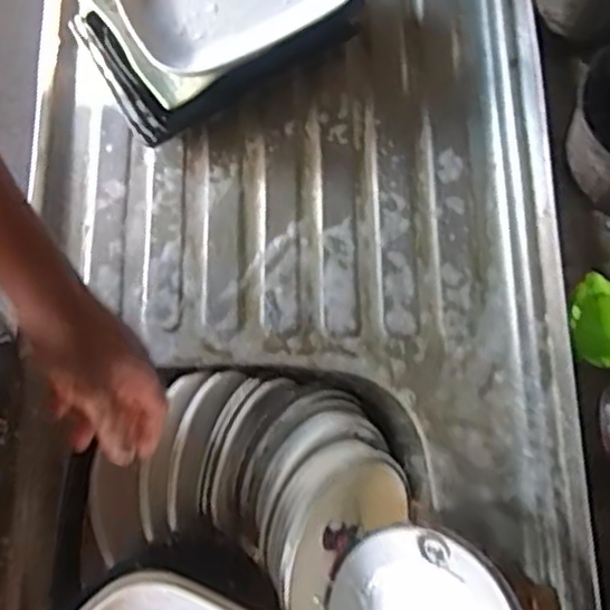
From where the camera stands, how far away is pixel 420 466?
0.795 metres

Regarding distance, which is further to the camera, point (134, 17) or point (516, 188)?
point (516, 188)

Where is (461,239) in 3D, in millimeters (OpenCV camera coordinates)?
(151, -67, 789)

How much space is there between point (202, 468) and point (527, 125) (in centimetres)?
46.7

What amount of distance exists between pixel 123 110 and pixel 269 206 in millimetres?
175

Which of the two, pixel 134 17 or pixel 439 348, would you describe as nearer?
pixel 134 17

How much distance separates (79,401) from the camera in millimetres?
536

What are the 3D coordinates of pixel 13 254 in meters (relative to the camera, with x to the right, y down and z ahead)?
(-0.191, -0.033, 0.501)

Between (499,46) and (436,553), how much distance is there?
19.75 inches

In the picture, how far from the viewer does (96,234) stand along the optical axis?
0.751 metres

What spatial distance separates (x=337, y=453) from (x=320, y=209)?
0.757 ft

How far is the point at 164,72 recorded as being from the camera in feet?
2.275

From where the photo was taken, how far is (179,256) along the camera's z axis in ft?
2.485

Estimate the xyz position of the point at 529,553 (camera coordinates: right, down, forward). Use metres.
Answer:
(0.191, 0.211, 0.752)

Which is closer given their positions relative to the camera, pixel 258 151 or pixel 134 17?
pixel 134 17

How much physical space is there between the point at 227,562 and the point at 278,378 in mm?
173

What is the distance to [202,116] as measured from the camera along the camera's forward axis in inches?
29.99

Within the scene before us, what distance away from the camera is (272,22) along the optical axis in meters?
0.727

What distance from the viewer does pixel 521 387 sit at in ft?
2.534

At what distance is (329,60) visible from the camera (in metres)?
0.810

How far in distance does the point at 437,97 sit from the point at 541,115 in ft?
0.343
